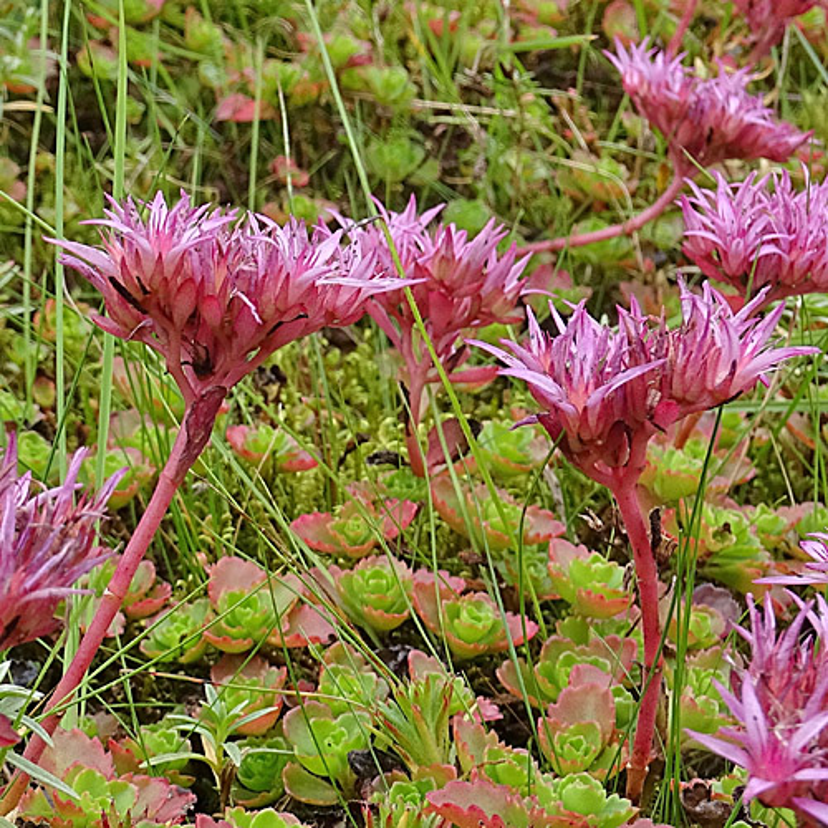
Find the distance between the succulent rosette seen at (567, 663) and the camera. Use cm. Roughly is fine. Around 29 cm
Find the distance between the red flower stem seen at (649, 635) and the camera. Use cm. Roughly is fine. Around 26 cm
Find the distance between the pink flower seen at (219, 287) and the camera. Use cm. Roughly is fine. Around 24 cm
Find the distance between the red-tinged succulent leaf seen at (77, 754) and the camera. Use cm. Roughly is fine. Around 26 cm
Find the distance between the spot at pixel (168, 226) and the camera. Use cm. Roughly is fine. Around 24 cm
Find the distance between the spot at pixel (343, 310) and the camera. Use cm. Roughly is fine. Around 26 cm
